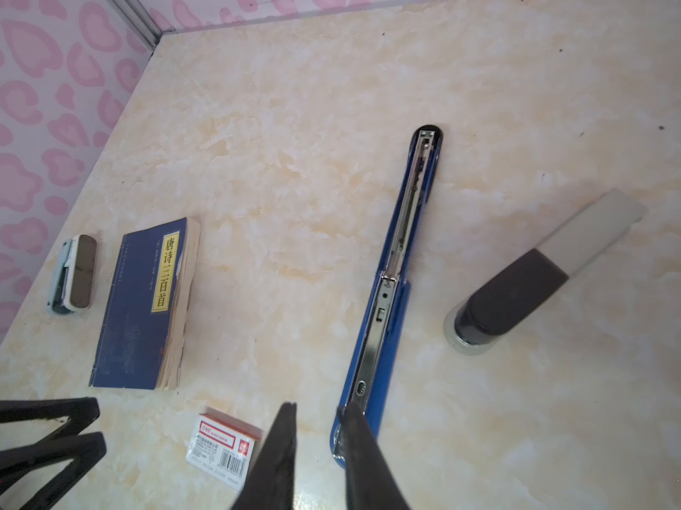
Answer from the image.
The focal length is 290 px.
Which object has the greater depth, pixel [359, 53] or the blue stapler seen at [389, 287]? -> pixel [359, 53]
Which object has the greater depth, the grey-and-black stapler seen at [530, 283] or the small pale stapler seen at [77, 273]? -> the small pale stapler
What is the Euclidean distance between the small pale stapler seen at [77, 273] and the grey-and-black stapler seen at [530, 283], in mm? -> 504 mm
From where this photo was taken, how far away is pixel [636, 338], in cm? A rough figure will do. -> 22 cm
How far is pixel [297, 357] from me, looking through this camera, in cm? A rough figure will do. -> 27 cm
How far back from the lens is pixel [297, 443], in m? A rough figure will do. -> 0.25 m
